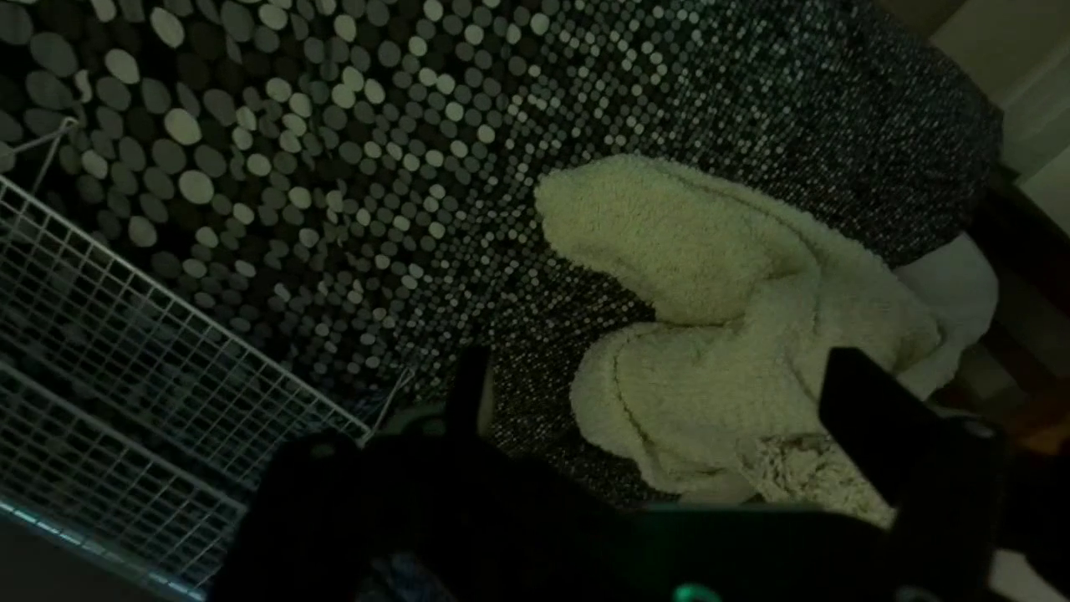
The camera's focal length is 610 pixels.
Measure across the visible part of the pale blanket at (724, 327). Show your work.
True span ≈ 39.5 cm
Edges: (652, 486), (782, 202)
Span in the image = √((782 - 652)² + (486 - 202)²) = 312 px
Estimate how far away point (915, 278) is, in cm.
79.5
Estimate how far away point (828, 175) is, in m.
0.75
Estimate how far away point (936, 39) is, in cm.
128.9
